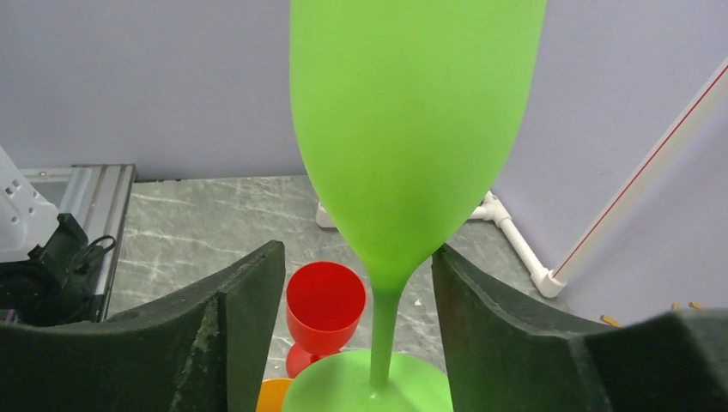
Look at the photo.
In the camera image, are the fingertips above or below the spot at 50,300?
In the camera image, the fingertips are above the spot at 50,300.
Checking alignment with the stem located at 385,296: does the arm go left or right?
Pretty sure it's right.
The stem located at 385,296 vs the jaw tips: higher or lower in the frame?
The stem located at 385,296 is lower in the frame.
